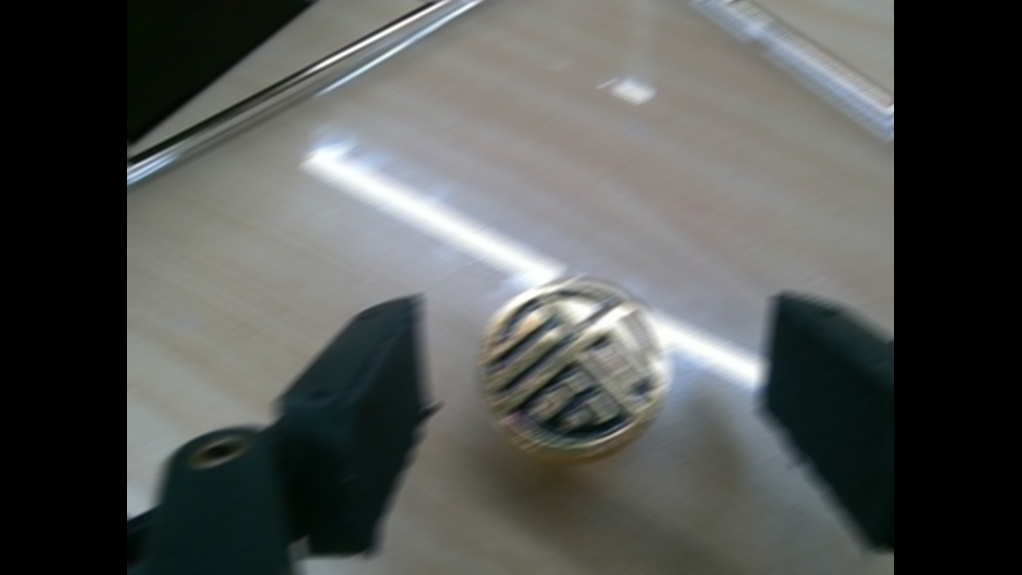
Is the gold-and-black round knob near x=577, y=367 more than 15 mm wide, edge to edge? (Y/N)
Y
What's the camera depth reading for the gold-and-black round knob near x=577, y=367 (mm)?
101
